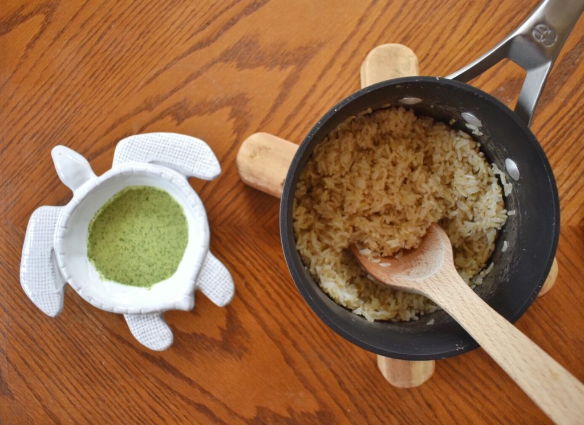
The turtle dish flipper seen at (x=43, y=263), length end to end? Use meters. Roughly is fine. Reply in plain English.

0.09 m.

Determine whether the pan rim is narrower than 0.09 m.

nope

Which would the camera see as farther away: the turtle dish flipper seen at (x=43, y=263) or the pan rim? Reply in plain English.

It would be the turtle dish flipper.

